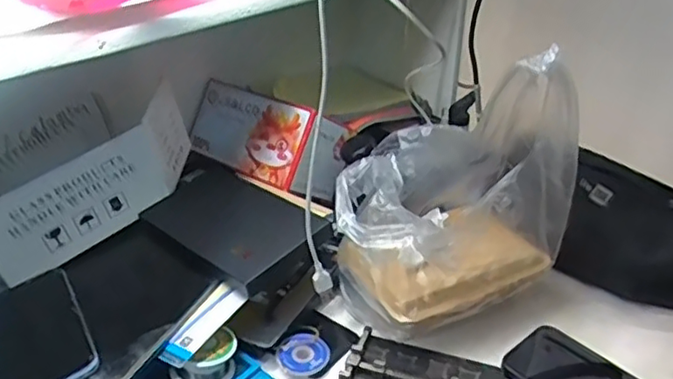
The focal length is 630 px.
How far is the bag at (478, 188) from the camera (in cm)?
56.4
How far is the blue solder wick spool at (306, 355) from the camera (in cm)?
54.2
